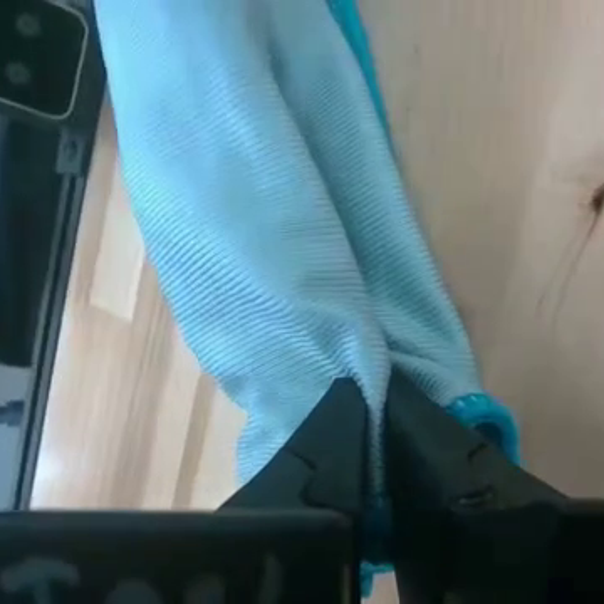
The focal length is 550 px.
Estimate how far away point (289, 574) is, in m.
0.035
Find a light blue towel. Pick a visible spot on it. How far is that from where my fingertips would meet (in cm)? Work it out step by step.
Where the fingertips would meet: at (359, 398), depth ≈ 10.9 cm
Light blue towel: at (302, 286), depth ≈ 10.9 cm
Forward = object depth − fingertip depth = 10.9 − 10.9 = 0.0 cm
Right of the fingertips ≈ -1.1 cm
Down from the fingertips ≈ -2.2 cm
Total distance = √(forward² + right² + down²) = √(0.0² + (-1.1)² + (-2.2)²) = 2.5 cm
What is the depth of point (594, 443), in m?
0.097
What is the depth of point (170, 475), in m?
0.177
